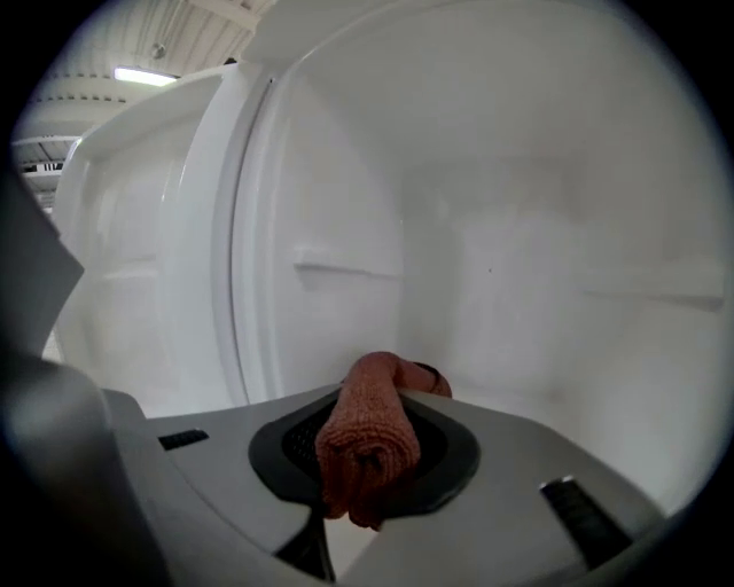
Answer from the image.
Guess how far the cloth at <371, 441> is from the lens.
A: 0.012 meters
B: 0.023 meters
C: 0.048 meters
C
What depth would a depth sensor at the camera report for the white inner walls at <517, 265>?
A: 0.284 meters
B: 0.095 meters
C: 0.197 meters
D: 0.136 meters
D
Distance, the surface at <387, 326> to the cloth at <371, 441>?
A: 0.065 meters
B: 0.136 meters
B
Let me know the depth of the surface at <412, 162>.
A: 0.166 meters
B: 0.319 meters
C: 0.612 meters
A
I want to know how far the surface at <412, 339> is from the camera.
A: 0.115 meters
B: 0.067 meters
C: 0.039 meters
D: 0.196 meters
D
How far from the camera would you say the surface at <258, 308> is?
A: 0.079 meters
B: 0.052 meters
A
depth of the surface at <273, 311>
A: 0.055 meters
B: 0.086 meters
B
